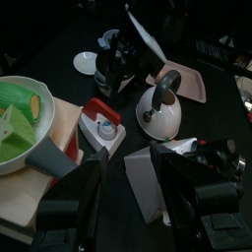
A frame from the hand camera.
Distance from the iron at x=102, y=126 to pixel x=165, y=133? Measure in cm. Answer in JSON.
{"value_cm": 16.2}

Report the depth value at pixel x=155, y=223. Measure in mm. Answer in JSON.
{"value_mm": 314}

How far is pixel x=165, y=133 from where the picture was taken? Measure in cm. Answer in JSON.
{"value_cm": 39.8}

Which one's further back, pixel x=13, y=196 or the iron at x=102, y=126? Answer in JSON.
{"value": "iron at x=102, y=126"}

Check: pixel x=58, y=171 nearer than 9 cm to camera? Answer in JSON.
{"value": false}

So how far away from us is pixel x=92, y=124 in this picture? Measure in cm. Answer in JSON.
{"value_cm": 37.1}

